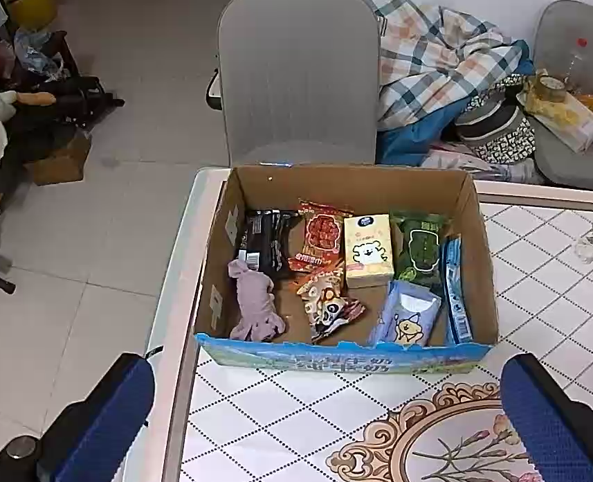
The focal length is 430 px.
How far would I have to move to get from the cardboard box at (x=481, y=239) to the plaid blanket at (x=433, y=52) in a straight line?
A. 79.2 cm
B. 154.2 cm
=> A.
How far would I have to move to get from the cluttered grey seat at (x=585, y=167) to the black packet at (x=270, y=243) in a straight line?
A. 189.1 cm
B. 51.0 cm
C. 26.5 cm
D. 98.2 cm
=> D.
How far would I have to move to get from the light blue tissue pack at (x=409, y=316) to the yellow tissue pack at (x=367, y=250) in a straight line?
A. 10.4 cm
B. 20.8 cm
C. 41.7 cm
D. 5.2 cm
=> A.
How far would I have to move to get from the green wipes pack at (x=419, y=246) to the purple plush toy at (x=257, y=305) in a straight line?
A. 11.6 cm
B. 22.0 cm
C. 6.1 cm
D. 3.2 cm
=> B.
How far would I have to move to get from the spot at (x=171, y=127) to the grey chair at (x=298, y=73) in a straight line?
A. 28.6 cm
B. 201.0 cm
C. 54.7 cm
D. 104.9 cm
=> D.
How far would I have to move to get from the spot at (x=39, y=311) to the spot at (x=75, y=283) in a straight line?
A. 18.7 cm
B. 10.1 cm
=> A.
